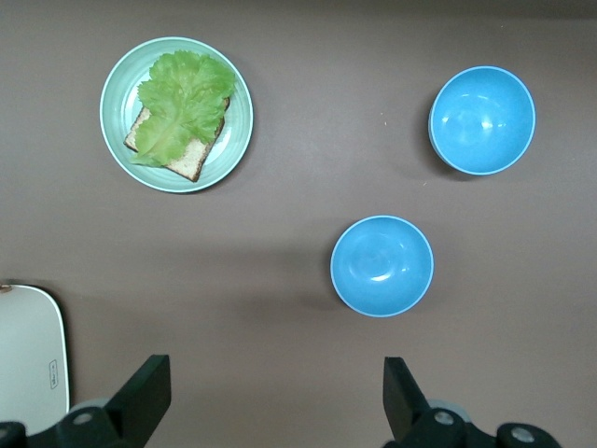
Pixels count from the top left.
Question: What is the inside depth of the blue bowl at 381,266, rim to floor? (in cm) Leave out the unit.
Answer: 4.0

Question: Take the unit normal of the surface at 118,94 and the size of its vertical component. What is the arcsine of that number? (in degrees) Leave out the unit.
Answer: 61

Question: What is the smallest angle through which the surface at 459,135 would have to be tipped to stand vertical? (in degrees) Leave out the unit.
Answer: 87

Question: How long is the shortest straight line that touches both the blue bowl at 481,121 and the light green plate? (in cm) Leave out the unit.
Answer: 22.8

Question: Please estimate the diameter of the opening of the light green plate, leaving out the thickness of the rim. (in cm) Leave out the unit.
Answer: 19.2

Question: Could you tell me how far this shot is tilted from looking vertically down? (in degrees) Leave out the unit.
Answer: 5

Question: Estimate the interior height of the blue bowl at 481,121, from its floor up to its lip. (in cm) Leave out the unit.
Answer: 4.3

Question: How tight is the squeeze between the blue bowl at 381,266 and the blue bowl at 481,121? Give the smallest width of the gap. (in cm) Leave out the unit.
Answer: 9.5

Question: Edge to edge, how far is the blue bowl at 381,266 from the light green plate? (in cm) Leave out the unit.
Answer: 17.1

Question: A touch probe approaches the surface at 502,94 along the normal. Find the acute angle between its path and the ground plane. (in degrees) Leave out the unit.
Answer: 38

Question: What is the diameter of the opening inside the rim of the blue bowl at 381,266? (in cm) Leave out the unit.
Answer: 11.7

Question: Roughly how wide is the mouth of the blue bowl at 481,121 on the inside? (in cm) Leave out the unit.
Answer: 12.3

